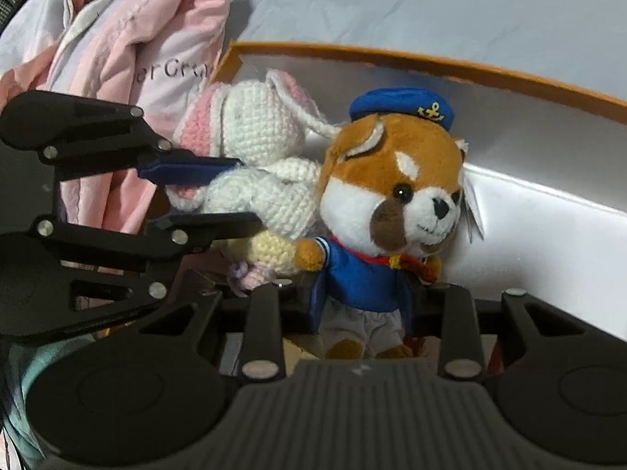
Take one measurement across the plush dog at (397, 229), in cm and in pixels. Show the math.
Physical size: about 5.3 cm
Endpoints: (319, 205), (445, 245)
Size in pixels = sqrt((445 - 319)^2 + (245 - 205)^2) = 132 px
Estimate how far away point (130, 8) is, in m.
0.265
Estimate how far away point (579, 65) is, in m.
0.240
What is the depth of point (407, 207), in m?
0.126
